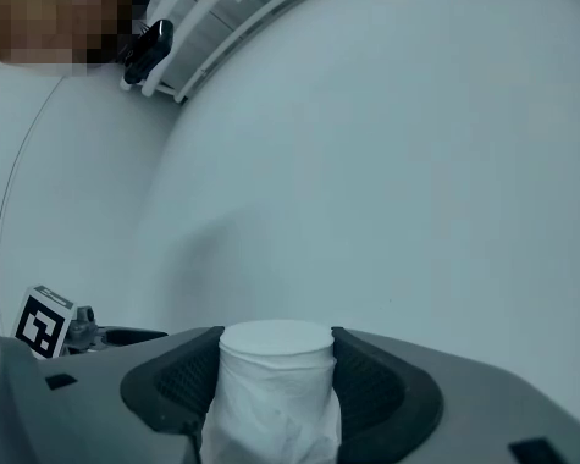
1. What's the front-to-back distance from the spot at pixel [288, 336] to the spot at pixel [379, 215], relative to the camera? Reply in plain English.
About 2.8in.
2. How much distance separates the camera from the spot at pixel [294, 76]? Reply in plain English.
That's 12.0in.
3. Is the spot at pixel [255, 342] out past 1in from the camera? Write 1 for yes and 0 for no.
1
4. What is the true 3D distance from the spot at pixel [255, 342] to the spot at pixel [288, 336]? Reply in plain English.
Somewhere around 0.7in.
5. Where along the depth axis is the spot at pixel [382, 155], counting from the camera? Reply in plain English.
Around 6.5in.
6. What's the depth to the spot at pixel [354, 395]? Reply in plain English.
2.5in.
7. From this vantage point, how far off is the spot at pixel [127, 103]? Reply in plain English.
I'd estimate 33.7in.
